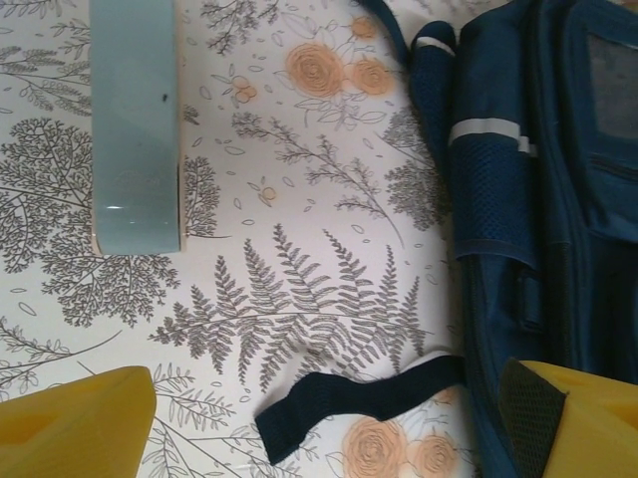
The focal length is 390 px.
(1) What's the camera's distance to pixel <524, 312>, in inches? Round it.
Solution: Its depth is about 8in.
(2) What's the camera's distance to the loose dark strap located at <359, 398>, in inches? Round it.
Solution: Its depth is about 8in.
(3) What's the camera's distance to the pale blue flat block located at <135, 119>, in inches? Round it.
Solution: Its depth is about 6in.
(4) What's the camera's distance to pixel <251, 276>, in inches? Round it.
Solution: Its depth is about 9in.
(5) What's the camera's distance to pixel <560, 463>, in inches? Round it.
Solution: Its depth is about 3in.
(6) What's the camera's distance to pixel <107, 277>, in inches? Round it.
Solution: Its depth is about 8in.
(7) What is the depth value of pixel <281, 179>, in inches? Round it.
Solution: It's about 9in away.
(8) Roughly how far is the pale blue flat block located at <135, 119> from the loose dark strap located at <359, 398> in the actual scene, in inches? Round it.
Solution: I'd say 7in.
